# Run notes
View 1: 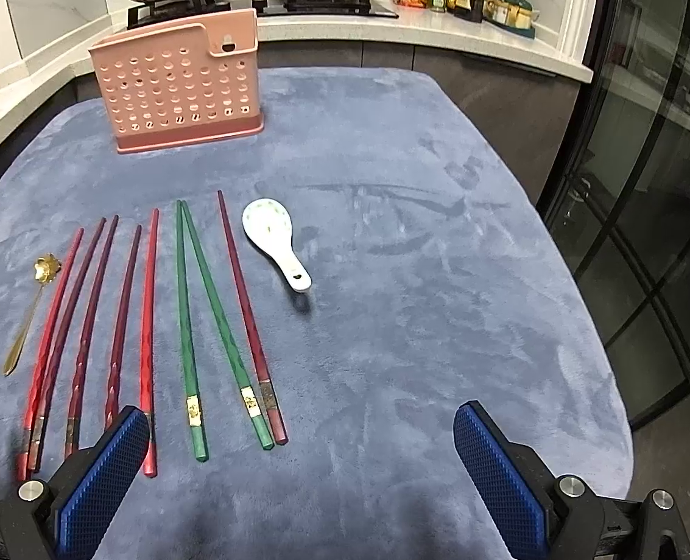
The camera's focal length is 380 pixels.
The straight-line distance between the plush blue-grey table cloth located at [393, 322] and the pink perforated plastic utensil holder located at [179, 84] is 0.328 metres.
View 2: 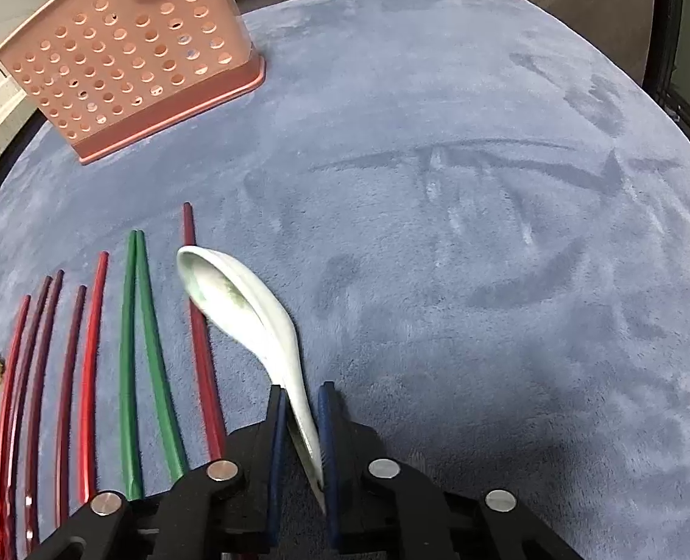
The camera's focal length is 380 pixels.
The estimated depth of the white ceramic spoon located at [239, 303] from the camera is 0.144 metres.
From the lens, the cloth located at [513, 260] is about 0.138 metres away.
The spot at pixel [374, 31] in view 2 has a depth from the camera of 0.270 metres.
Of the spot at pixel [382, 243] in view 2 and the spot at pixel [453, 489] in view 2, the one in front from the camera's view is the spot at pixel [453, 489] in view 2.
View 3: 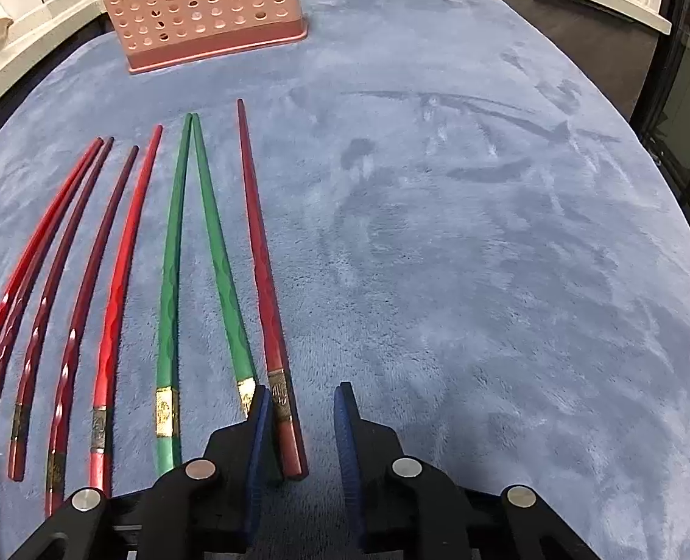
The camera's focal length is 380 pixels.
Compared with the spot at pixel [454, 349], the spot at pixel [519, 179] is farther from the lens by 0.050 metres.
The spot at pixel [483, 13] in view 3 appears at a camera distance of 0.362 metres.
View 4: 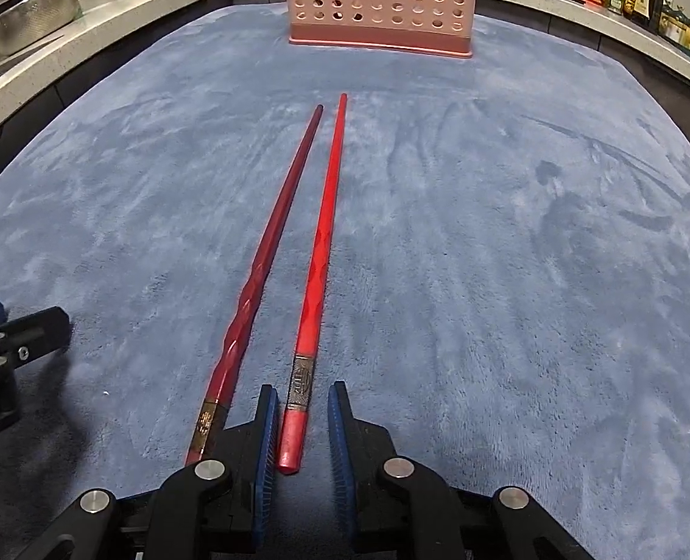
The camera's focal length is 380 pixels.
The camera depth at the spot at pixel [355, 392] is 0.124 metres.
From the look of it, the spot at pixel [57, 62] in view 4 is 0.313 metres from the camera.
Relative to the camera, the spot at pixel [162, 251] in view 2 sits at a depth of 0.182 metres.
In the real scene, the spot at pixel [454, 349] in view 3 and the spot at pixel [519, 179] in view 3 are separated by 0.111 metres, point to point.
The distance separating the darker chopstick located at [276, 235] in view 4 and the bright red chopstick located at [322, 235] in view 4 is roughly 0.022 metres.
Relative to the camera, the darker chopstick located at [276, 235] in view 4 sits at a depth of 0.167 metres.
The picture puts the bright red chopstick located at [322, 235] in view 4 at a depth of 0.162 metres.
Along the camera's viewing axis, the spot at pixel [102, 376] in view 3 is 0.131 metres out.
